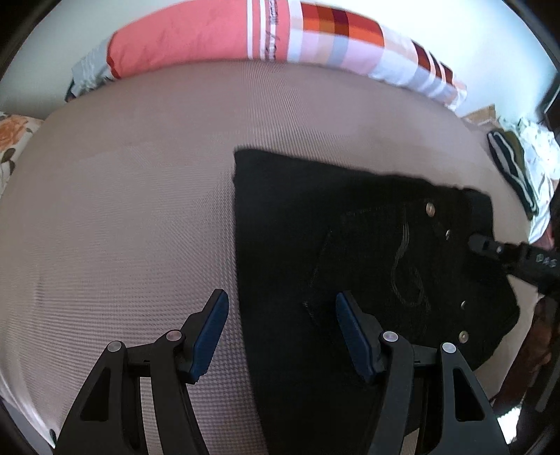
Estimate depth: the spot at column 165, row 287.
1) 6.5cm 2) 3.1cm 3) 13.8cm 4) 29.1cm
3
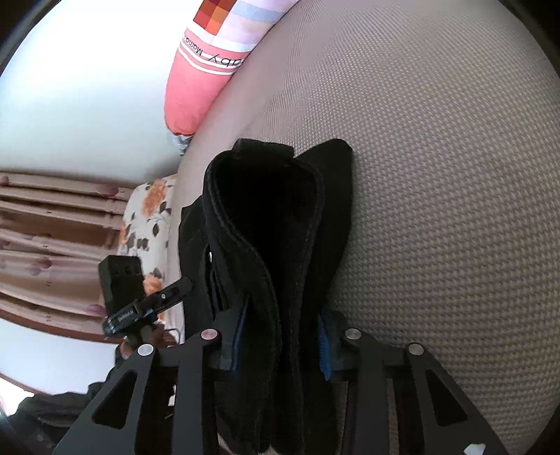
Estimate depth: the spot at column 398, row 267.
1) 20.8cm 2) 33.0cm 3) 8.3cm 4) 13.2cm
3
